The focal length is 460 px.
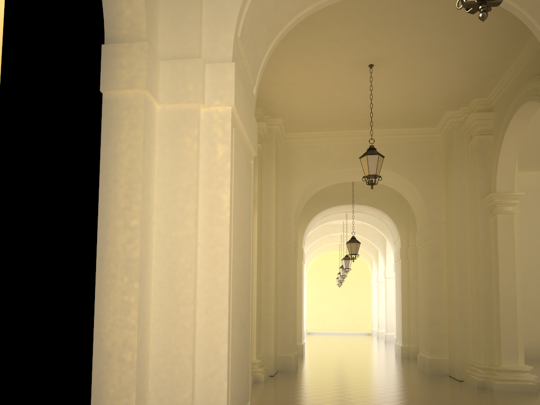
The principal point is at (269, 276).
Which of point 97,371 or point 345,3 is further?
point 345,3

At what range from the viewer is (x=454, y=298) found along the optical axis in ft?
37.5

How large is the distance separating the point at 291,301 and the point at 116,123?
356 inches

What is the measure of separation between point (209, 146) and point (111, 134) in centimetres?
88

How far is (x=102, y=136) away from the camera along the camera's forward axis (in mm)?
4125

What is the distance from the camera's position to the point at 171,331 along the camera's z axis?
13.8ft

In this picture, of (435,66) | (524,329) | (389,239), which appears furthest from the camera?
(389,239)

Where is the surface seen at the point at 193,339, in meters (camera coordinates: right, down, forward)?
(-0.70, 0.57, 4.19)

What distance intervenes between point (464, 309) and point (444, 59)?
18.4 feet

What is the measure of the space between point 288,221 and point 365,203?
17.6ft

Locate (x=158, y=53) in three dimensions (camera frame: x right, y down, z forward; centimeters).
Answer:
(-107, -214, 445)

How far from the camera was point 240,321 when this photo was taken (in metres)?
4.89

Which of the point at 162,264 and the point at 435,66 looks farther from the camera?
the point at 435,66

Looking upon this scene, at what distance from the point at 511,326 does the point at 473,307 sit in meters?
1.11

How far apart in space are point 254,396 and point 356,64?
6.88 metres

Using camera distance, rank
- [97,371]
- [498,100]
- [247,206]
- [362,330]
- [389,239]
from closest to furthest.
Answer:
1. [97,371]
2. [247,206]
3. [498,100]
4. [389,239]
5. [362,330]

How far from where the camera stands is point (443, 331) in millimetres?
12160

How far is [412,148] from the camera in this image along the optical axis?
41.4ft

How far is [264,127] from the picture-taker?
37.1 ft

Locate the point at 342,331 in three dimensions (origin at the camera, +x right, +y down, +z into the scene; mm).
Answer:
(5415, 4166, 34486)

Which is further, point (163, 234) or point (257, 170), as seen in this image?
point (257, 170)

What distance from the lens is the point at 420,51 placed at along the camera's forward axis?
8.81 meters

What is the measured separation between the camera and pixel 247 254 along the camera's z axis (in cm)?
528
